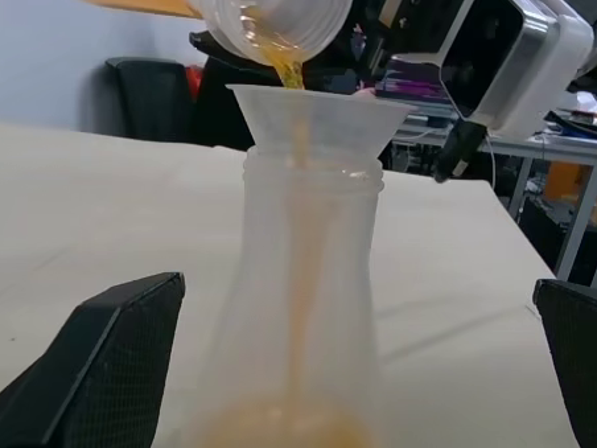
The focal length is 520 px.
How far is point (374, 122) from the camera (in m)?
0.164
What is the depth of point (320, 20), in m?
0.178
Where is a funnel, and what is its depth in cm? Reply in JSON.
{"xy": [351, 127], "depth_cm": 16.2}
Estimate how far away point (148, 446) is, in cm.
8.2
